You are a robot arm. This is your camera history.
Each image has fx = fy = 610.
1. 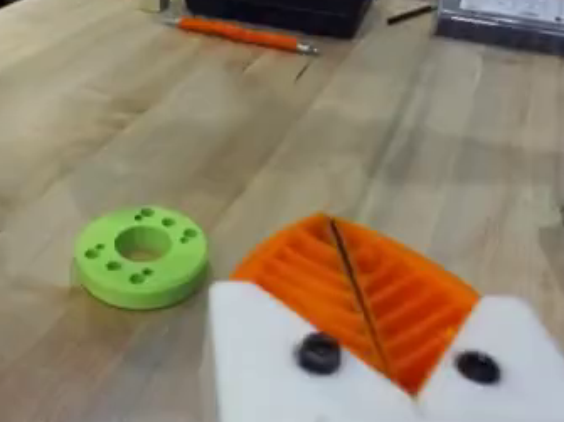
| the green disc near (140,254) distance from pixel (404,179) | 24 centimeters. |
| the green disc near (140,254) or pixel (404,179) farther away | Pixel (404,179). |
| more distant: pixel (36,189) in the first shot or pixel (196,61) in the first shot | Pixel (196,61) in the first shot. |
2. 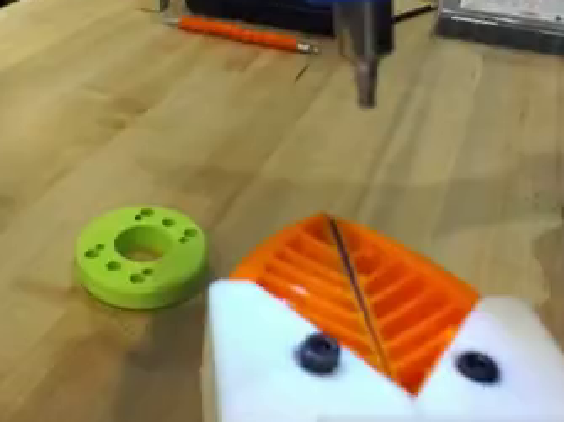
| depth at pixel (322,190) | 51 centimeters. |
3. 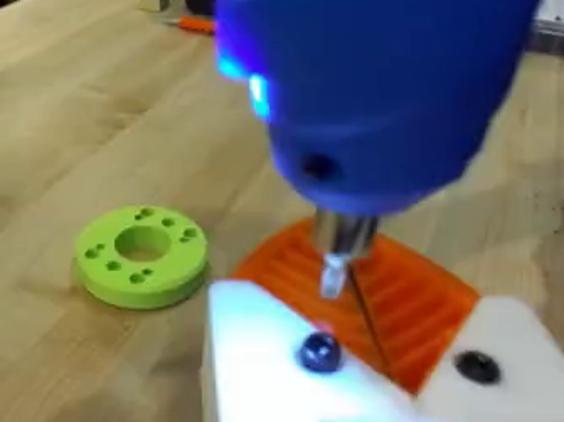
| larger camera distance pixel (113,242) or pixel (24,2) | Pixel (24,2). |
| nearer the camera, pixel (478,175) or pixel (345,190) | Pixel (345,190). |
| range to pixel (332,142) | 10 centimeters. |
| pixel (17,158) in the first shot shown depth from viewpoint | 50 centimeters. |
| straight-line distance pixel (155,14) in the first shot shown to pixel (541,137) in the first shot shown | 50 centimeters. |
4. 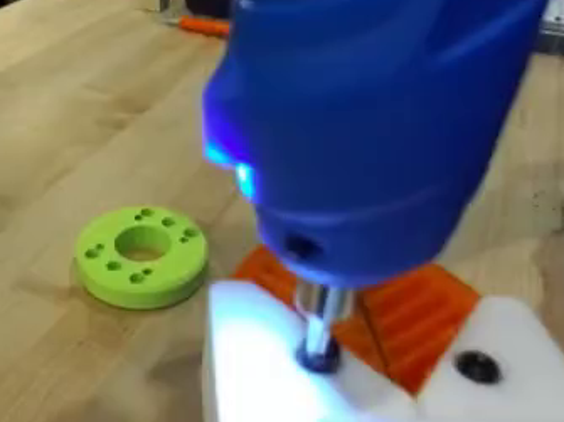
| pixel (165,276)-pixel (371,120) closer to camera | Pixel (371,120). |
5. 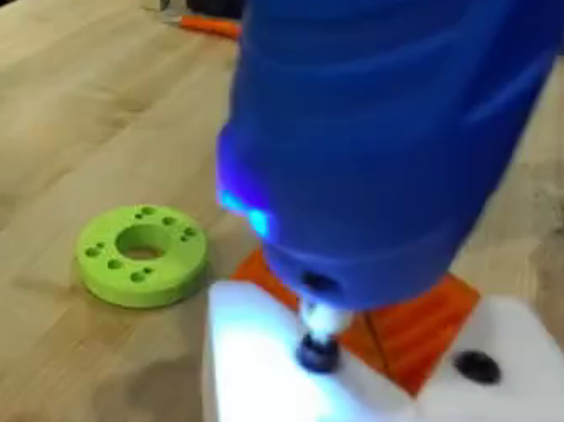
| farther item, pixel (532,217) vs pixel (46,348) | Pixel (532,217). |
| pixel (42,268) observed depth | 40 centimeters. |
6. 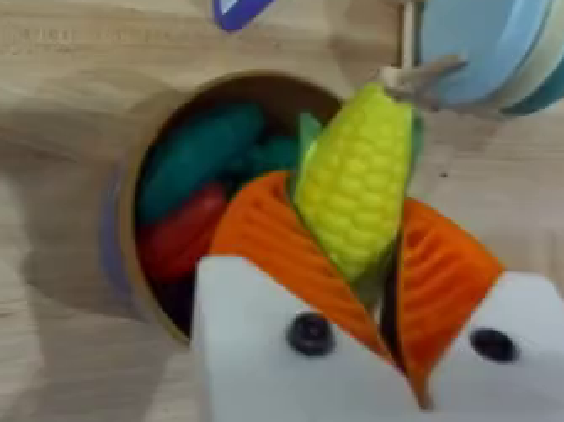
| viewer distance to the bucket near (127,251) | 25 centimeters. |
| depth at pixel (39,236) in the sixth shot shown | 33 centimeters. |
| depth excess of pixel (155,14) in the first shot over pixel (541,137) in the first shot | 20 centimeters. |
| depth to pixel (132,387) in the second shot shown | 34 centimeters. |
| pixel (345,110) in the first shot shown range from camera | 64 centimeters. |
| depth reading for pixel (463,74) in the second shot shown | 74 centimeters. |
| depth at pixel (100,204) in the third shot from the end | 47 centimeters. |
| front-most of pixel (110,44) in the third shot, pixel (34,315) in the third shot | Pixel (34,315) in the third shot. |
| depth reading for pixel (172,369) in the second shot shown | 35 centimeters. |
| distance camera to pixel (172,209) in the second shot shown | 47 centimeters. |
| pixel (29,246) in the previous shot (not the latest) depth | 42 centimeters. |
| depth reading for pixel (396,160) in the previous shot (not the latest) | 9 centimeters. |
